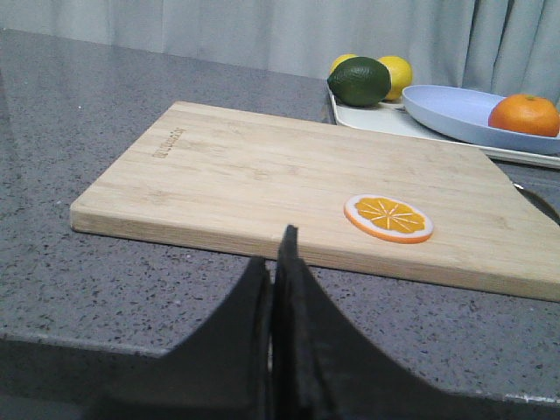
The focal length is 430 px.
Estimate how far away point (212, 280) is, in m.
0.234
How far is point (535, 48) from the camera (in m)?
0.738
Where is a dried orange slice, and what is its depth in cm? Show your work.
Pixel: (386, 218)
Edge pixels: (345, 204), (431, 233)
Apparent span = √((431 - 345)² + (233 - 204)²) = 91 px
Real span ≈ 5.8 cm
Distance = focal length · real span / apparent span = 430 · 5.8 / 91 = 27.4 cm
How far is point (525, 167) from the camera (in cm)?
48.5
